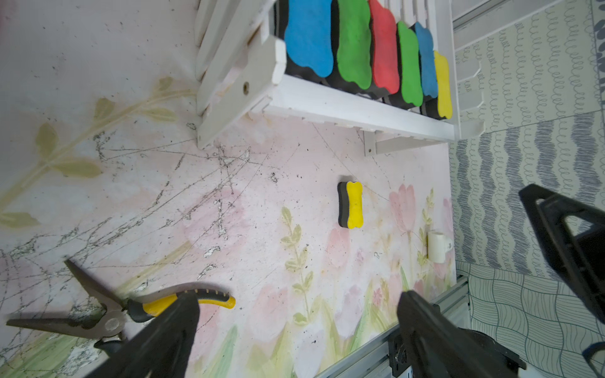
1. from the fingertips, is the blue-topped eraser at column 423, row 33 under 400 mm away
Yes or no?
yes
